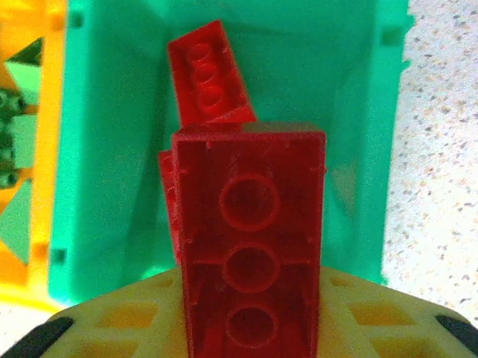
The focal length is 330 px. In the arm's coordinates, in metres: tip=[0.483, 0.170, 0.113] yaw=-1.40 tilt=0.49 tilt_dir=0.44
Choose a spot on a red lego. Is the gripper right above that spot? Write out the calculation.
Red lego: pixel (250, 250)
Where the gripper would land: (251, 283)
Error right in the image ≈ 0.002 m
Error up in the image ≈ 0.013 m
Image right, in the arm's axes = (cos(yaw), sin(yaw)) = (cos(-1.40), sin(-1.40)) = (0.170, -0.985)
Image up, in the arm's axes = (-sin(yaw), cos(yaw)) = (0.985, 0.170)
Move = error right · image right + error up · image up = 0.002 · (0.170, -0.985) + 0.013 · (0.985, 0.170) = (0.013, 0.000) m
New position = tip + move = (0.483, 0.170) + (0.013, 0.000) = (0.496, 0.170) m
Length of the move = √(0.013² + 0.000²) = 0.013 m
Lined up (within 0.02 m)? 0.013 < 0.02, so yes
